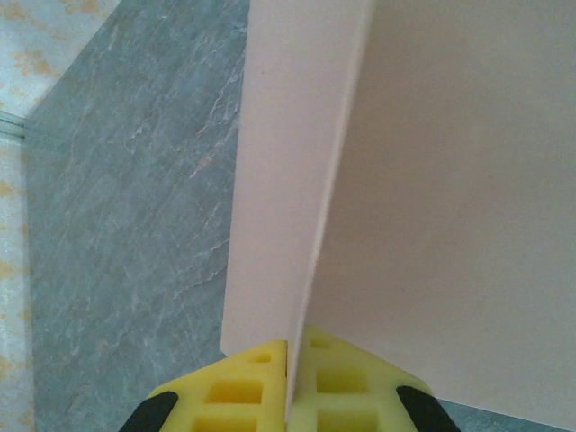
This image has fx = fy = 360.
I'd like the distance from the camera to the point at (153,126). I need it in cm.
39.6 cm
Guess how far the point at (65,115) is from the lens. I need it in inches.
21.1 in
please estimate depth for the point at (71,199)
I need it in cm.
48.3 cm
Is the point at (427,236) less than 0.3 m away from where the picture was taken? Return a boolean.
True
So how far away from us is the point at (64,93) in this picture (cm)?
54.9 cm
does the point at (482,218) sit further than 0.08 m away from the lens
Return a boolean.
True
